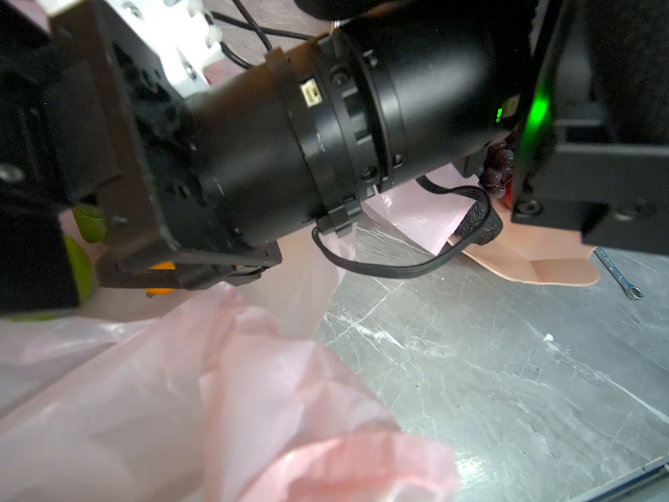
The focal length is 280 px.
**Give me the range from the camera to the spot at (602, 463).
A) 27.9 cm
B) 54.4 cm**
A) 27.9 cm

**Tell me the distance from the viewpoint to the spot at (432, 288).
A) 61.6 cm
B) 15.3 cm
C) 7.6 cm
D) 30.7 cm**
D) 30.7 cm

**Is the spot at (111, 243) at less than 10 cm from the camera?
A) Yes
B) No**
A) Yes

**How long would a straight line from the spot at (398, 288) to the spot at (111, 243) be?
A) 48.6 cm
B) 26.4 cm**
B) 26.4 cm

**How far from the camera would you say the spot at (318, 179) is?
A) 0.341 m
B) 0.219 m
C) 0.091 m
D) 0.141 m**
C) 0.091 m

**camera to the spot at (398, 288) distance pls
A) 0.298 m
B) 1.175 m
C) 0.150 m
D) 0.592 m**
A) 0.298 m

